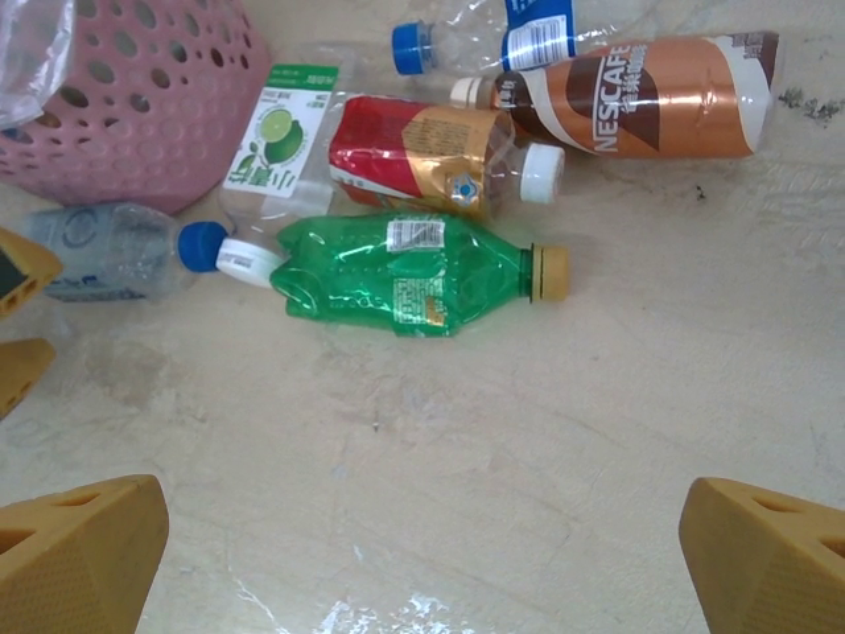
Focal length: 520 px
Suppose the lime-labelled bottle at 284,139 moved straight down the image without any sideways drift. Would it end up in the right half of the frame?
no

Which direction, left or right as seen by the camera, moves the red-labelled bottle at 423,152 horizontally farther from the brown Nescafe bottle at 634,95?
left

If you scanned the image starting at its right edge, which would you reach last, the lime-labelled bottle at 284,139 or the brown Nescafe bottle at 634,95?
the lime-labelled bottle

